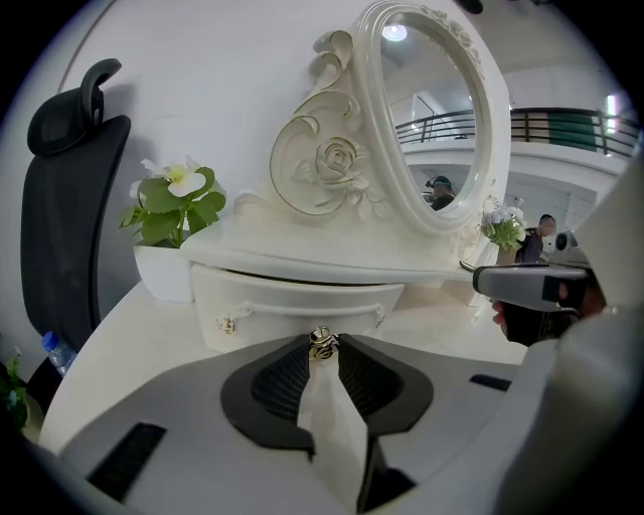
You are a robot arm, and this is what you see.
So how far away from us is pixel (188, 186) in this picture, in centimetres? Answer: 9.1
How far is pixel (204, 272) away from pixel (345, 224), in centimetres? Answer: 20.3
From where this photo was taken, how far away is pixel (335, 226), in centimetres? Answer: 23.5
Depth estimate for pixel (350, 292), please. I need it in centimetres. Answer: 11.0
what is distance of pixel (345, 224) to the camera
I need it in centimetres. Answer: 23.9
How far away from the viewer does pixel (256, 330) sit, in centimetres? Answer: 10.2
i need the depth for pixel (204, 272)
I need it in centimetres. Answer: 8.2
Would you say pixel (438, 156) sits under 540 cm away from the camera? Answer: yes
